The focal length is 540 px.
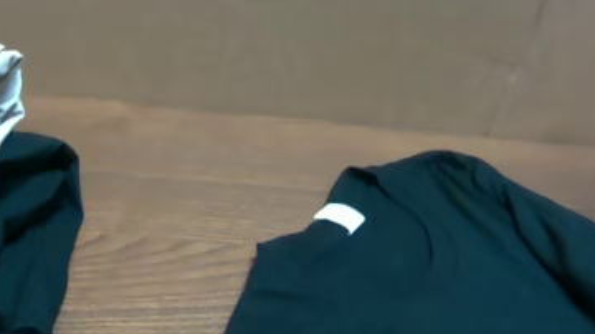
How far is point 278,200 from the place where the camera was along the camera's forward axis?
47.1cm

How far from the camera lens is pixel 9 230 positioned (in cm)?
32.0

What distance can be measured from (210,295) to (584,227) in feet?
1.084

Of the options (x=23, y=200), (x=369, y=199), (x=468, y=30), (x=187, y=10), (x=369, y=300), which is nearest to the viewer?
(x=23, y=200)

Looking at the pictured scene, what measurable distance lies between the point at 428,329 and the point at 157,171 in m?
0.259

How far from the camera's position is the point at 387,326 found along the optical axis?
1.172 ft

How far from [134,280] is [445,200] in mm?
301

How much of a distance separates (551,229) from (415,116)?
0.224 meters

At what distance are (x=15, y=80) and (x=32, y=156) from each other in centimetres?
5.8

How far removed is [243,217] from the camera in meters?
0.437

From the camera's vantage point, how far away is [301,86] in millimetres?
626

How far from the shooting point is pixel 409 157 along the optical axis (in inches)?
22.47

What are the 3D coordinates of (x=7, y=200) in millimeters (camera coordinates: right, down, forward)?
(-190, 22, 326)

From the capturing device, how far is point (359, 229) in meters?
0.449

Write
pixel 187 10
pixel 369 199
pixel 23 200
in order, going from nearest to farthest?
pixel 23 200 < pixel 369 199 < pixel 187 10

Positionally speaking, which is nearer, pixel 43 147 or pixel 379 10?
pixel 43 147

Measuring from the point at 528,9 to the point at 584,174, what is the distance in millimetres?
190

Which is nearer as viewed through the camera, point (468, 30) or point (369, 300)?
point (369, 300)

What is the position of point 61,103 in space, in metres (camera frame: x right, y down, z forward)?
(-0.261, -0.071, 0.564)

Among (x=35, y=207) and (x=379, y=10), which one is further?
(x=379, y=10)

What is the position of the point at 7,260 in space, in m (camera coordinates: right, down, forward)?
(-0.180, 0.058, 0.308)

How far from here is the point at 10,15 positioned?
20.96 inches

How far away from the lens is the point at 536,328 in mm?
389
